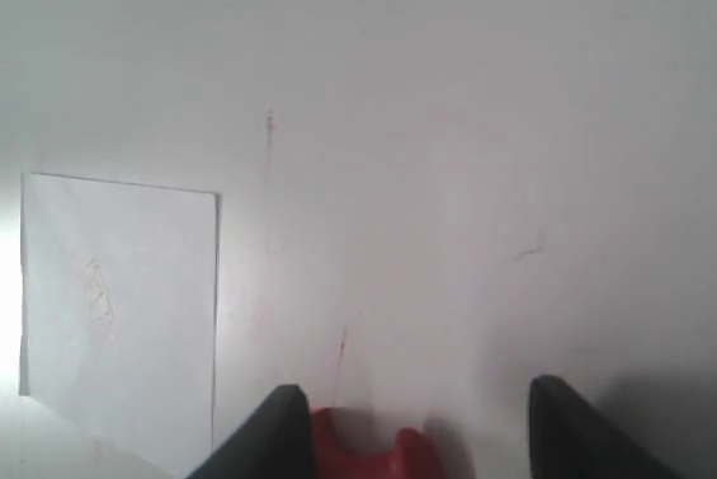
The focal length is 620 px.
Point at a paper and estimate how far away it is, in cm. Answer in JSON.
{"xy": [119, 257], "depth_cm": 24.0}
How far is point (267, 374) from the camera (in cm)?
18.9
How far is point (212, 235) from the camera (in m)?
0.203
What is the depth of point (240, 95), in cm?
19.3
